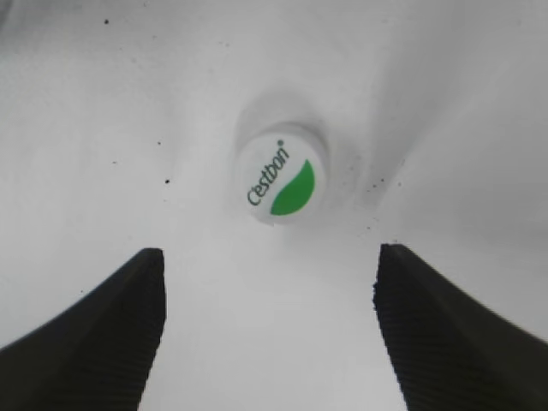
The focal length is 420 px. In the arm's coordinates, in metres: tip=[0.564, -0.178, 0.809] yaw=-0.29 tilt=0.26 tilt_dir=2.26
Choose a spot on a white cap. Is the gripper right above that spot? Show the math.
White cap: at (282, 175)
Where the gripper would land: (287, 240)
Offset right in the image: about 0.000 m
Offset up in the image: about 0.026 m
Image right, in the arm's axes = (cos(yaw), sin(yaw)) = (cos(-0.29), sin(-0.29)) = (0.958, -0.286)
Image up, in the arm's axes = (-sin(yaw), cos(yaw)) = (0.286, 0.958)
Move = offset right * image right + offset up * image up = 0.000 * (0.958, -0.286) + 0.026 * (0.286, 0.958) = (0.007, 0.025) m
New position = tip + move = (0.564, -0.178) + (0.007, 0.025) = (0.571, -0.153) m
Distance to move = sqrt(0.007^2 + 0.025^2) = 0.026 m
Lined up (within 0.02 m)? 0.026 >= 0.02, so no
